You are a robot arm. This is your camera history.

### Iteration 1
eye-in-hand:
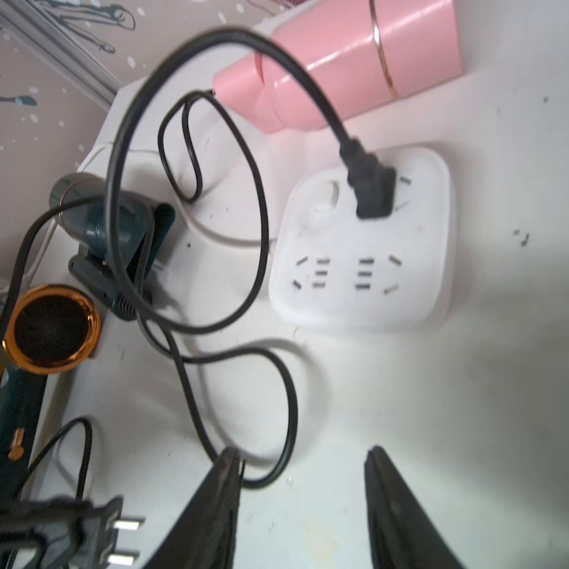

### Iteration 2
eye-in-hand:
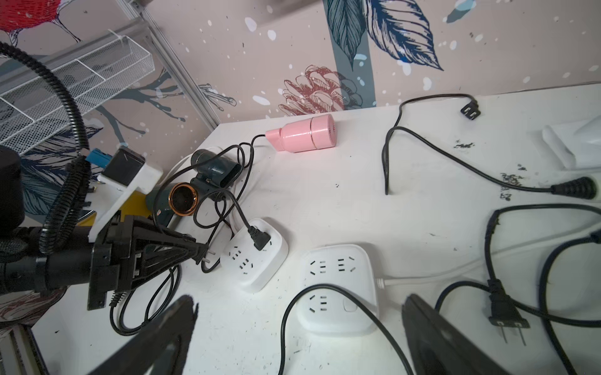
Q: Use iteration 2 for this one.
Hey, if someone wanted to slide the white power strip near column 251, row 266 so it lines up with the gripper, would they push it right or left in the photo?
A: Right
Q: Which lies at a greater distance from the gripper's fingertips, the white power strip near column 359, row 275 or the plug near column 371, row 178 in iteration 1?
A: The plug
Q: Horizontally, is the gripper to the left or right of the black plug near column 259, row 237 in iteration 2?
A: Right
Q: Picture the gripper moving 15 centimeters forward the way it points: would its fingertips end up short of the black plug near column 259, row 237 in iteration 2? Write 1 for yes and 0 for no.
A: 1
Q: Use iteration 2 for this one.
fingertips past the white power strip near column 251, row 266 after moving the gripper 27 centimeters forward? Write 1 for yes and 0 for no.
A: 1
